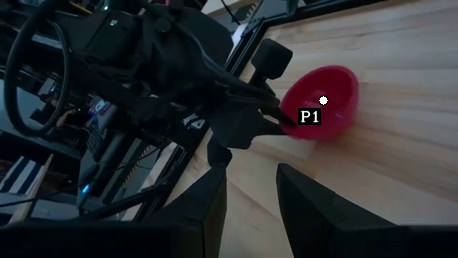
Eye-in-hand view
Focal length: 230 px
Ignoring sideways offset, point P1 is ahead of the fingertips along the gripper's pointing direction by 0.232m.
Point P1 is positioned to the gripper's right.
